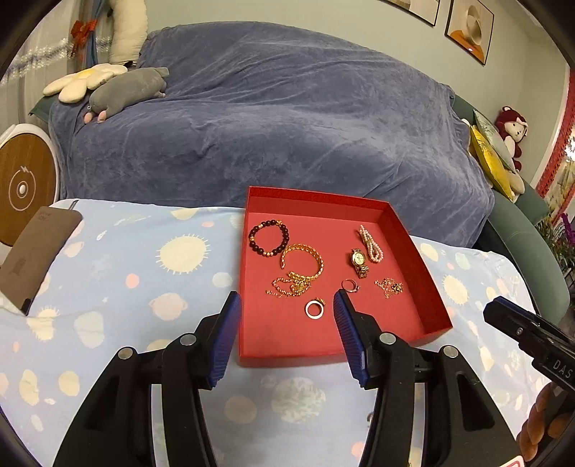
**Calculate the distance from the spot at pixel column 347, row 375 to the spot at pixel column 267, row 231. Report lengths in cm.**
about 22.2 cm

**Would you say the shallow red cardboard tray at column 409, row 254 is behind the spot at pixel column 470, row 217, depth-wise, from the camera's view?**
no

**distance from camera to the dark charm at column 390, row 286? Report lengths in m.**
about 0.292 m

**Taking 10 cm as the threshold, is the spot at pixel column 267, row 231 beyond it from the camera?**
yes

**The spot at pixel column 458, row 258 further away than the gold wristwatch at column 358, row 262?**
yes

